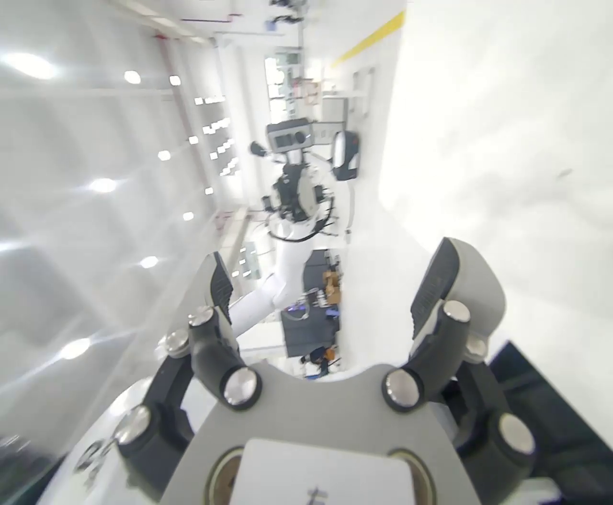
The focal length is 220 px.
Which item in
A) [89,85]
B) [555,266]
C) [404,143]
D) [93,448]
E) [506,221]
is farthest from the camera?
[89,85]

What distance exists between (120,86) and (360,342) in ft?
22.814

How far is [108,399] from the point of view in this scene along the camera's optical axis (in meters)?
3.889

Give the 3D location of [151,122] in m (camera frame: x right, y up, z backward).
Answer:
(-4.222, 2.775, -5.177)

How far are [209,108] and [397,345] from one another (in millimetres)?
7753

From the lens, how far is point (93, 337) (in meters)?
3.748

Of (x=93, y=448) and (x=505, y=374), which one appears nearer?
(x=93, y=448)

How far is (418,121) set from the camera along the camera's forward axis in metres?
0.464

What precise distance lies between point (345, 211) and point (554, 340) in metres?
3.817

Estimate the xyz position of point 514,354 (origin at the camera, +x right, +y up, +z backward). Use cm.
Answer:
(53.2, -33.3, -60.0)

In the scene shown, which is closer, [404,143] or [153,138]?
[404,143]

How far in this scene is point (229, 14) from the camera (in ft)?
16.543

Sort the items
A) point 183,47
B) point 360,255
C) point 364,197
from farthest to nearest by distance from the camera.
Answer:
point 183,47
point 360,255
point 364,197

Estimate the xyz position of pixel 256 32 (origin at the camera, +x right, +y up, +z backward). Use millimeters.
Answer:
(-1705, 5114, -5338)

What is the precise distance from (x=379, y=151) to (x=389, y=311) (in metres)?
1.770

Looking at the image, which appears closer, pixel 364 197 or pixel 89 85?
pixel 364 197

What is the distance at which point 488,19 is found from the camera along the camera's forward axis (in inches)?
11.34

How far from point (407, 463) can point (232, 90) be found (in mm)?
7893

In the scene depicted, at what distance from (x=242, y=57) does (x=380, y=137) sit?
19.129ft

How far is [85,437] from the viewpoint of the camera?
33.9 cm

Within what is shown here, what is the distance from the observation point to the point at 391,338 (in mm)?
2240

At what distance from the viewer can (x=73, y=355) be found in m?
3.458

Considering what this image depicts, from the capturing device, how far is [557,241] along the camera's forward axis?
0.752ft
